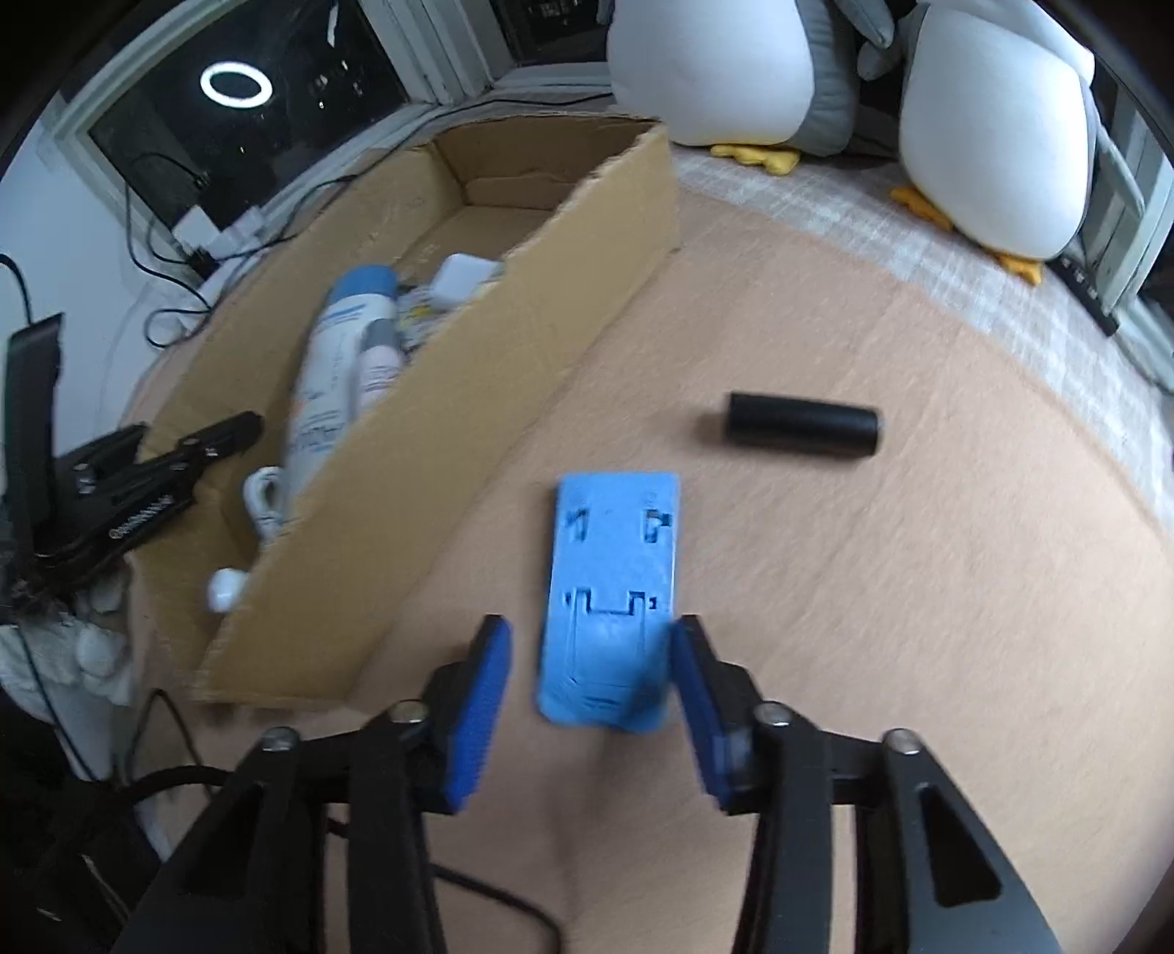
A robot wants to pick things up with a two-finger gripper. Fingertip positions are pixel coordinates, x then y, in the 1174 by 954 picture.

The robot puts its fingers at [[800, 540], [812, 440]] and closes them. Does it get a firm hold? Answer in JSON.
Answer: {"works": false, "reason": "finger_hits_object"}

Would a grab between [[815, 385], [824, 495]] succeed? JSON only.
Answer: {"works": true}

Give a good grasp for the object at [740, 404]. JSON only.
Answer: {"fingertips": [[798, 387], [799, 484]]}

